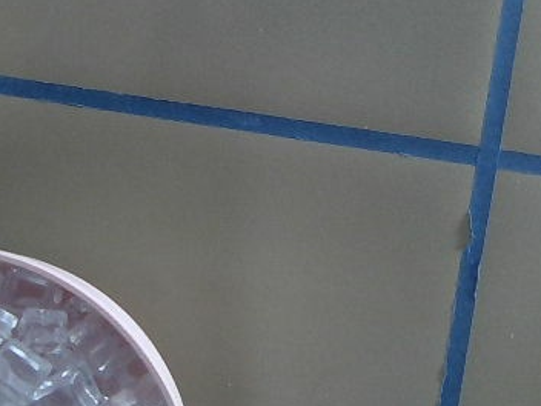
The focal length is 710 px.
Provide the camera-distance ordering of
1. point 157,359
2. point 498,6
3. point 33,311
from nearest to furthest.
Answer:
point 157,359 < point 33,311 < point 498,6

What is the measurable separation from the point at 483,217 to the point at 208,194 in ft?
0.459

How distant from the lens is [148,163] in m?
0.366

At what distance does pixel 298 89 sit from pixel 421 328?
0.136 m

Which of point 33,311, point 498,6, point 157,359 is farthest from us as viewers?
point 498,6

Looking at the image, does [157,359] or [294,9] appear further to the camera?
[294,9]

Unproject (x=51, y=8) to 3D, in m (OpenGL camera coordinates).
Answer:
(-0.115, 0.102, -0.364)

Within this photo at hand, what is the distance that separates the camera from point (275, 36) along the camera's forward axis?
1.186 ft

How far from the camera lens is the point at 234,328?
36.9cm

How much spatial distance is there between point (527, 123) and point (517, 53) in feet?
0.118

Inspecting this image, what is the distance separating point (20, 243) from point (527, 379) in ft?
0.880

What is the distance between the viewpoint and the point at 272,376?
37.0 cm

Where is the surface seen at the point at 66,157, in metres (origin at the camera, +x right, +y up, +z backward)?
(-0.106, 0.024, -0.367)

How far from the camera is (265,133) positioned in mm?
364

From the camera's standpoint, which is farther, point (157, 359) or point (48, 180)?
point (48, 180)

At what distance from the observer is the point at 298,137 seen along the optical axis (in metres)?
0.364

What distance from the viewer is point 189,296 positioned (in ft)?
1.210

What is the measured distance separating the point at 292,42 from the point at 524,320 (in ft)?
0.600

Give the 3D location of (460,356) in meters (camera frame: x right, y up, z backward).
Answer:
(0.095, -0.077, -0.367)

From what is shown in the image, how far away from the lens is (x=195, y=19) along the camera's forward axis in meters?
0.362

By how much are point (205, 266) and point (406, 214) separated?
10.6 centimetres

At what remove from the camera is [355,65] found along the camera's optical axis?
14.22 inches
